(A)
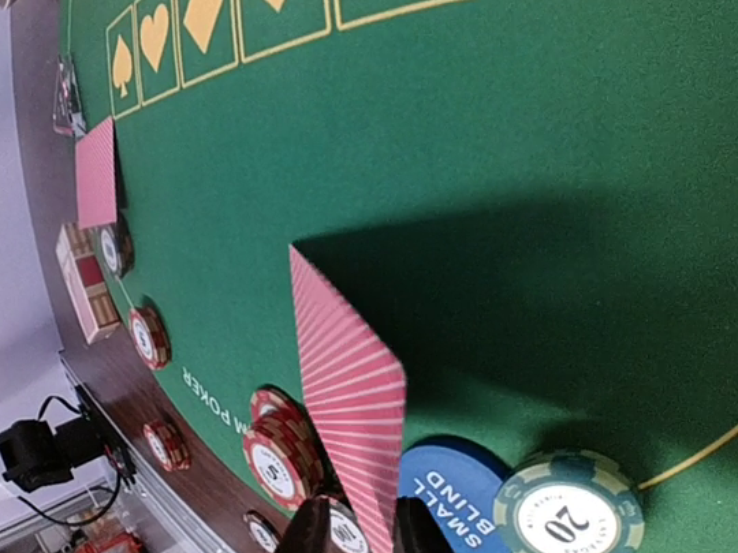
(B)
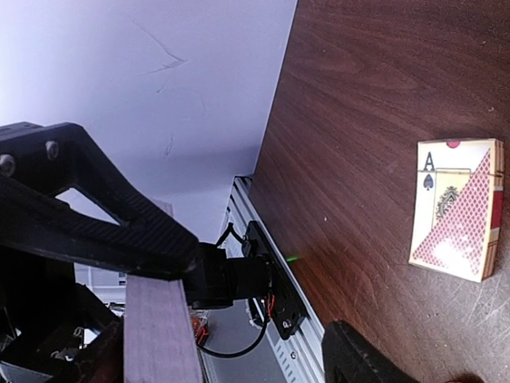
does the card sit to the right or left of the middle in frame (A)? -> left
